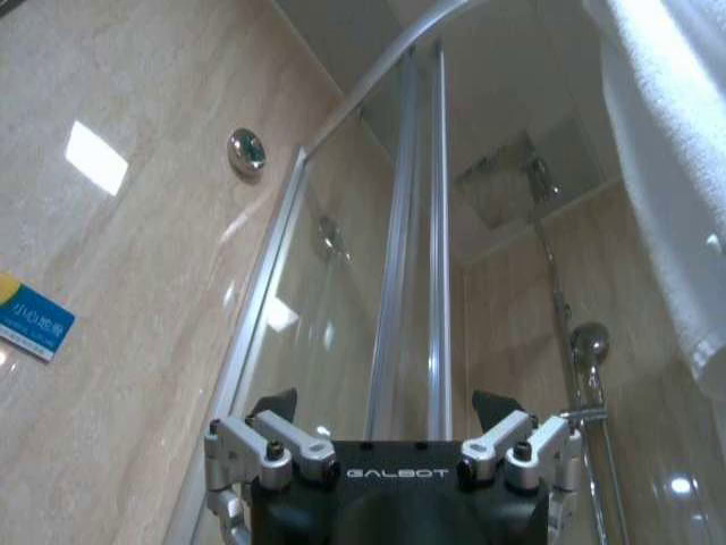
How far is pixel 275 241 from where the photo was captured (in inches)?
32.46

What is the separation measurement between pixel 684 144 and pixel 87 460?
2.498 feet

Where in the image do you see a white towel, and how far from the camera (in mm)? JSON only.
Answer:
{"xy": [668, 159], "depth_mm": 409}

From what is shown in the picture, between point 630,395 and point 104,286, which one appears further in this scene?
point 630,395

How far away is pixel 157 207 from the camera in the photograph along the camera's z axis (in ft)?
2.227

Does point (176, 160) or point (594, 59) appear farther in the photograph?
point (594, 59)

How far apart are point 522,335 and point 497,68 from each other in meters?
0.672

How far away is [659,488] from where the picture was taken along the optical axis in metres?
0.852

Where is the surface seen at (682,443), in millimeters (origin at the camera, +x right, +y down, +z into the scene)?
(745, 295, 863)

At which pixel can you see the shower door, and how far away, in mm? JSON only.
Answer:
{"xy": [413, 227], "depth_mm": 503}

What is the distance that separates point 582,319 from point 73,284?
4.214 feet

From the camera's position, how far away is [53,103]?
600mm

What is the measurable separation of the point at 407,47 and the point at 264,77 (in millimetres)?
440

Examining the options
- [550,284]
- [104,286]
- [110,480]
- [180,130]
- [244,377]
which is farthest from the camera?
[550,284]

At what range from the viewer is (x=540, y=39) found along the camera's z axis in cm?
105.8

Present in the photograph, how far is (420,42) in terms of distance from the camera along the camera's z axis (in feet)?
2.526

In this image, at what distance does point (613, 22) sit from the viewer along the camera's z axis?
517mm

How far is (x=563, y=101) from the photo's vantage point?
115.7 centimetres

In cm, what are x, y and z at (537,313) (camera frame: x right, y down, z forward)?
(59.7, 9.6, 128.7)
